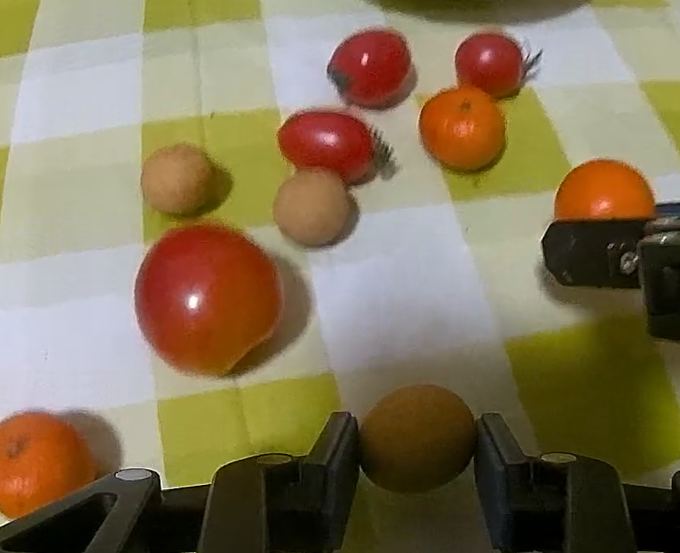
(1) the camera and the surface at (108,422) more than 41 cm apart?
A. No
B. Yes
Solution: A
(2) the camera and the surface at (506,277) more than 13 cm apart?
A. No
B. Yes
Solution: B
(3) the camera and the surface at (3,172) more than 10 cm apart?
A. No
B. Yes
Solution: B
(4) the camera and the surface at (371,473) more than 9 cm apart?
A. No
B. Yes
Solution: B
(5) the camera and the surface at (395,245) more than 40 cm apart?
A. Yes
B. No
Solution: B
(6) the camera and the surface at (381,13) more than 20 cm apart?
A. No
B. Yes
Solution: B
